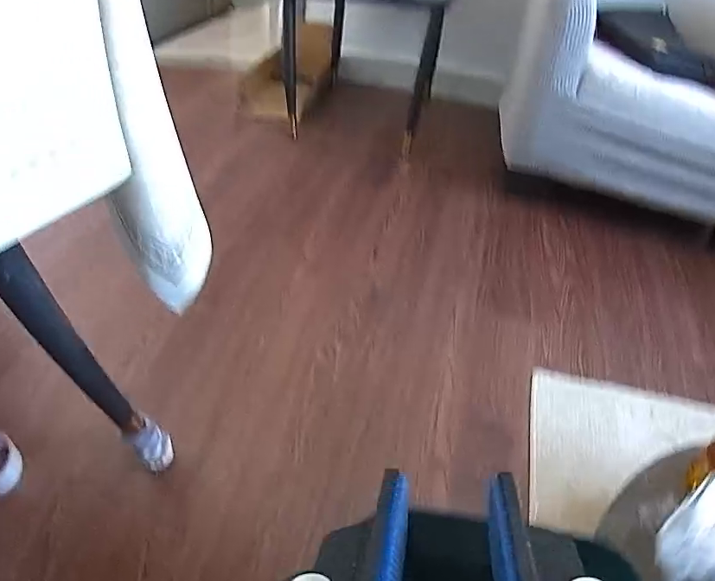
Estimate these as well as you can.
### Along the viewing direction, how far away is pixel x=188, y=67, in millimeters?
1776

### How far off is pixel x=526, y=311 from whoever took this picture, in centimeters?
89.9

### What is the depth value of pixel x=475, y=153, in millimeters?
1337

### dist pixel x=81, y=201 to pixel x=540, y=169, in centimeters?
95.6

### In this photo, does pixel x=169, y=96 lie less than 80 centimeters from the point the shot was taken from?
No

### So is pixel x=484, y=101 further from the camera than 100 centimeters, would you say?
Yes

